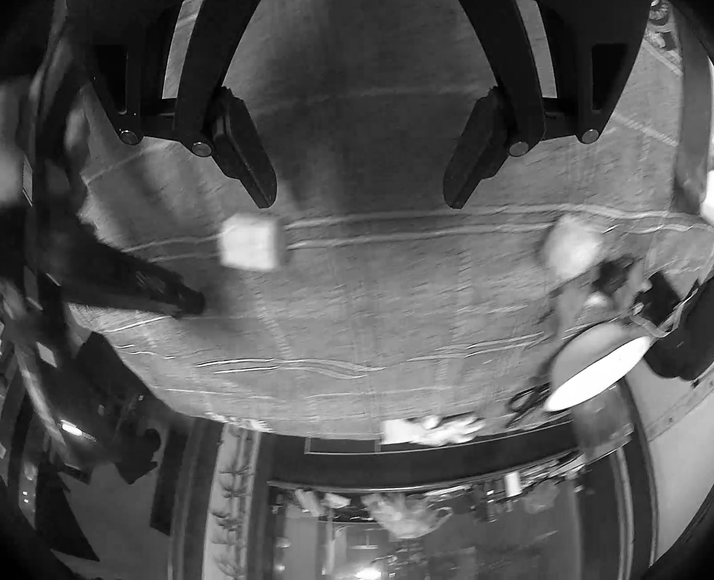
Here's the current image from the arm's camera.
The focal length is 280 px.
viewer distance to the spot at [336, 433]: 0.360m
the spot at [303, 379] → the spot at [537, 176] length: 0.262m
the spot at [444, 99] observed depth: 0.103m
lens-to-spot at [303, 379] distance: 0.262m
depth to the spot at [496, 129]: 0.063m
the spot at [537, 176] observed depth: 0.122m
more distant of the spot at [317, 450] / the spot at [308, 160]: The spot at [317, 450]
